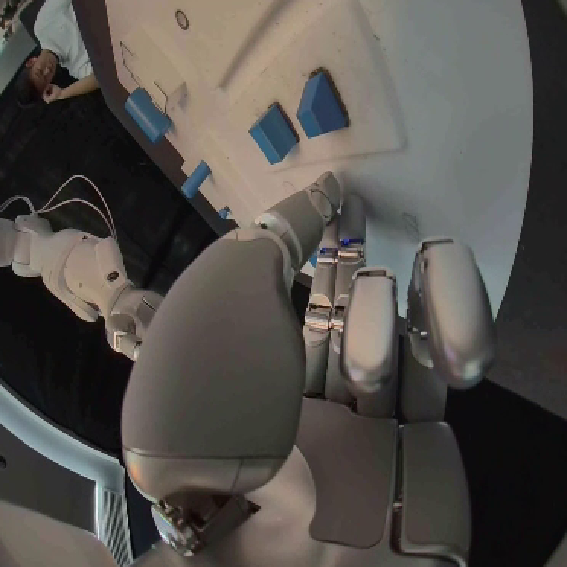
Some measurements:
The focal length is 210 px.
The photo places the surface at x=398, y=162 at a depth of 8.3 centimetres.
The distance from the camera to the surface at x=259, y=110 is 10.6 centimetres.
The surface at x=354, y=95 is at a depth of 6.6 centimetres.
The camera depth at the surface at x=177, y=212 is 91.4 centimetres.
